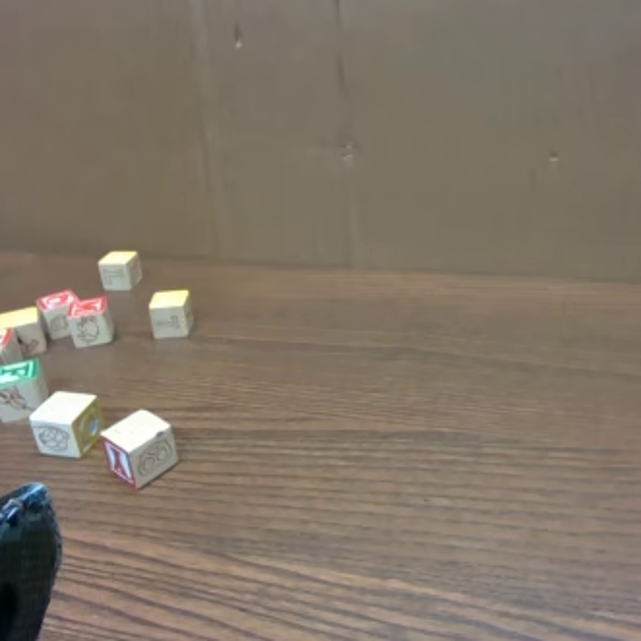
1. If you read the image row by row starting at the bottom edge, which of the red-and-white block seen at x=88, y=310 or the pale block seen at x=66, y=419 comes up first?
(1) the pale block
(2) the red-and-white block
1
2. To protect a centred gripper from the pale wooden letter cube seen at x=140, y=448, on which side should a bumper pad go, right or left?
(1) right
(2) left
2
